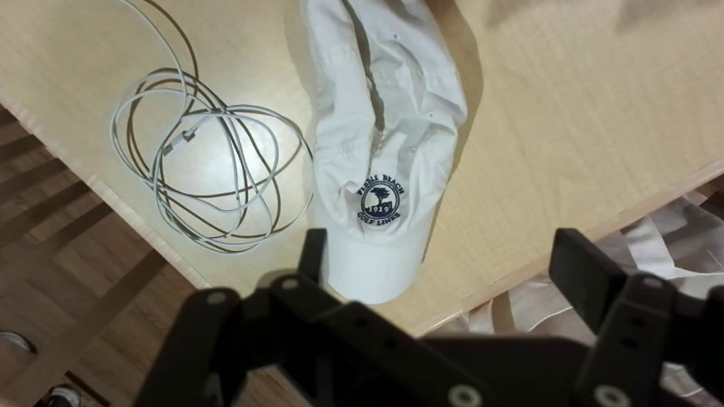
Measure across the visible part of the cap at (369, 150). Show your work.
Real size ≈ 12.2 cm
Edges: (315, 153), (455, 146)
Apparent size = √((455 - 315)² + (153 - 146)²) = 140 px
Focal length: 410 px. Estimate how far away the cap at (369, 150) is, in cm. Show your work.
Depth = focal length · real size / apparent size = 410 · 12.2 / 140 = 35.7 cm
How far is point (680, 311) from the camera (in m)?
0.110
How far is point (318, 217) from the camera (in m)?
0.411
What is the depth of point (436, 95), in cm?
32.3
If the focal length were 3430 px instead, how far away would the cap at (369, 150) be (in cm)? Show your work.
Depth = focal length · real size / apparent size = 3430 · 12.2 / 140 = 298.9 cm
